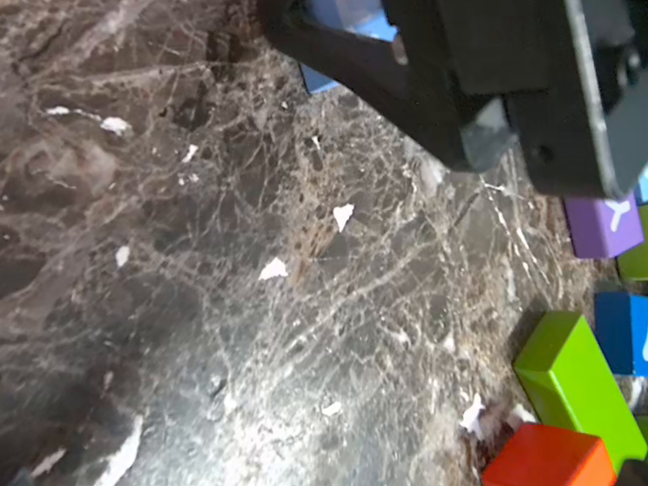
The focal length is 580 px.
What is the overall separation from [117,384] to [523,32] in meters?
0.109

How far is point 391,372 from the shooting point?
0.597 ft

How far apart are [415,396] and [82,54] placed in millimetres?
131

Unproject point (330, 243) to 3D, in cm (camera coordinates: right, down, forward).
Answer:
(0.2, -0.1, 17.2)

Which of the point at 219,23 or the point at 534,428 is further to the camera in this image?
the point at 534,428

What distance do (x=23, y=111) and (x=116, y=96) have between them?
0.068ft

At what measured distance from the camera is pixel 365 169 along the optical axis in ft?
0.592

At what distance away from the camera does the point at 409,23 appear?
0.098 metres

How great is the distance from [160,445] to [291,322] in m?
0.043

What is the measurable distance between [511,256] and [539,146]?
13.5cm

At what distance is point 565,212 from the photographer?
0.240 m

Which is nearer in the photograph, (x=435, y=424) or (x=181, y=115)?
(x=181, y=115)

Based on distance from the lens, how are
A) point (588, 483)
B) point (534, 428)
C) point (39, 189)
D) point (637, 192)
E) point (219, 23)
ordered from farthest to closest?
point (637, 192) → point (534, 428) → point (588, 483) → point (219, 23) → point (39, 189)

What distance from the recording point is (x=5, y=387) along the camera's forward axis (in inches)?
4.84

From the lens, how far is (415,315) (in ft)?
0.620

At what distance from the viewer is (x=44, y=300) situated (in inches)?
5.01

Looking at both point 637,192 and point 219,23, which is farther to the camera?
point 637,192

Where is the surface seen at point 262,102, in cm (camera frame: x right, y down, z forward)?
(-1.7, -3.7, 16.0)

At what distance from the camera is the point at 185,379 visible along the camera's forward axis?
0.145 m

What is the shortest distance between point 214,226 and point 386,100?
57 millimetres

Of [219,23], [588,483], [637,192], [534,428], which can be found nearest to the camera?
[219,23]

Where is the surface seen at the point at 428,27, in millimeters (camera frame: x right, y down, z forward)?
(18, -35, 96)

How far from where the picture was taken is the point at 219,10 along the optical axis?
153 mm
